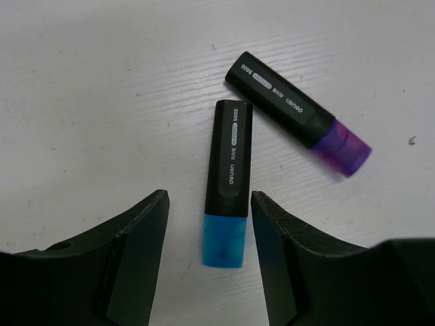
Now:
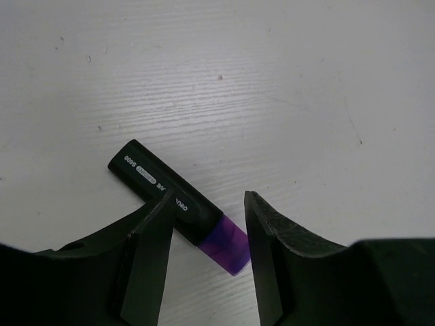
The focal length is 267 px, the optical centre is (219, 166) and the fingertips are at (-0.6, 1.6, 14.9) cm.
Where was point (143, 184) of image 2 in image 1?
[260, 90]
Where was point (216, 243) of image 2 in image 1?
[327, 149]
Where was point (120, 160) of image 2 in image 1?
[237, 69]
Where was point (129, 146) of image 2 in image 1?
[243, 56]
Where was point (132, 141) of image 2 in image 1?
[245, 53]
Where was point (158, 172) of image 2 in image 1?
[272, 79]
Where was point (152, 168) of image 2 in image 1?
[267, 75]
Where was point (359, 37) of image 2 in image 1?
out of view
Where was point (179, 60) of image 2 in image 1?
out of view
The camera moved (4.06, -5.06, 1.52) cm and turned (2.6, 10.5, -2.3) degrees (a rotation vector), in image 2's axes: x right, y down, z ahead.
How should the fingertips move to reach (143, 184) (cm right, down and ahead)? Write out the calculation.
Same point in image 1: (260, 90)
Lens distortion: small
Without the rotation = (260, 90) rotated by (-2.6, -10.5, 2.3) degrees = (213, 104)
Shift in y = 104 − 184 = -80 px
Pixels from centre = 104 − 166 = -62 px
Depth = (focal length × move down − pixels from centre × move ahead) ÷ shift = (267 × (-5.06) − (-62) × 1.52) ÷ (-80) = (-1351.02 − (-94.24)) ÷ (-80) = -1256.78 ÷ (-80) = 15.7 cm
Right of the camera = (x − centre x) × depth ÷ focal length = (143 − 219) × 15.7 ÷ 267 = -4.5 cm
Down from the camera = (y − centre y) × depth ÷ focal length = (184 − 166) × 15.7 ÷ 267 = 1.1 cm
From the fingertips = (right, down, depth) − fingertips = (-4.5, 1.1, 15.7) − (-0.6, 1.6, 14.9) = (-3.9, -0.5, 0.8) cm
Between the fingers? maybe
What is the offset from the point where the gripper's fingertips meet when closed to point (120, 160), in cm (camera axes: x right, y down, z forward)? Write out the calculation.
Same point in image 1: (237, 69)
Lens distortion: small
Without the rotation = (237, 69) rotated by (-2.6, -10.5, 2.3) degrees = (192, 82)
Shift in y = 82 − 160 = -78 px
Pixels from centre = 82 − 166 = -84 px
Depth = (focal length × move down − pixels from centre × move ahead) ÷ shift = (267 × (-5.06) − (-84) × 1.52) ÷ (-78) = (-1351.02 − (-127.68)) ÷ (-78) = -1223.34 ÷ (-78) = 15.7 cm
Right of the camera = (x − centre x) × depth ÷ focal length = (120 − 219) × 15.7 ÷ 267 = -5.8 cm
Down from the camera = (y − centre y) × depth ÷ focal length = (160 − 166) × 15.7 ÷ 267 = -0.4 cm
From the fingertips = (right, down, depth) − fingertips = (-5.8, -0.4, 15.7) − (-0.6, 1.6, 14.9) = (-5.2, -2.0, 0.8) cm
Between the fingers? no
